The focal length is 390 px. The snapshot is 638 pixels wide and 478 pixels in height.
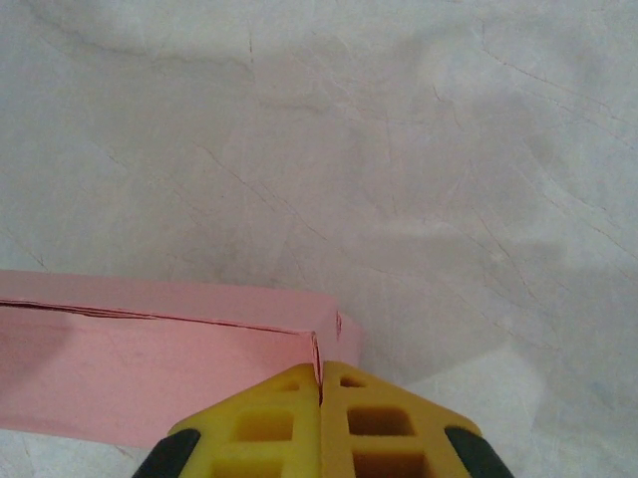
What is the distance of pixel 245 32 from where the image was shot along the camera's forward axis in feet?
0.837

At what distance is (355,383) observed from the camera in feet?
0.264

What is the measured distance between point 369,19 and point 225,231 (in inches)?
6.25

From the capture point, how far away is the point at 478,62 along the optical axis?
226 mm

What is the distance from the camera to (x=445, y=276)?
207mm

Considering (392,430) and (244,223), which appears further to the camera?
(244,223)

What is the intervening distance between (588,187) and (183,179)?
0.228 meters

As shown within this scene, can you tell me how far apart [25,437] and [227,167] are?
0.652 feet

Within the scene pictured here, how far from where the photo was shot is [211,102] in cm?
25.0

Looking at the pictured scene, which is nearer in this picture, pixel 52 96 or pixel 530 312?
pixel 530 312

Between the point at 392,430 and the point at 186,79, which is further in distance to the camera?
the point at 186,79

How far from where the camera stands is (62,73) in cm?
27.4

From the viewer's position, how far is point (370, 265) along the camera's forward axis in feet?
0.703

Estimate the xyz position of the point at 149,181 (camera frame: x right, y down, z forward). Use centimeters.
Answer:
(-10.4, -3.7, 24.6)

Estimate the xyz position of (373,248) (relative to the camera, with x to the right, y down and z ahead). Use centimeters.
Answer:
(3.2, 0.4, 21.6)

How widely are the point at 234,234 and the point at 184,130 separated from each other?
7.8cm

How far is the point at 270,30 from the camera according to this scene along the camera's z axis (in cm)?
25.2

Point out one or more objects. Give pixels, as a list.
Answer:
- paper box (141,382)
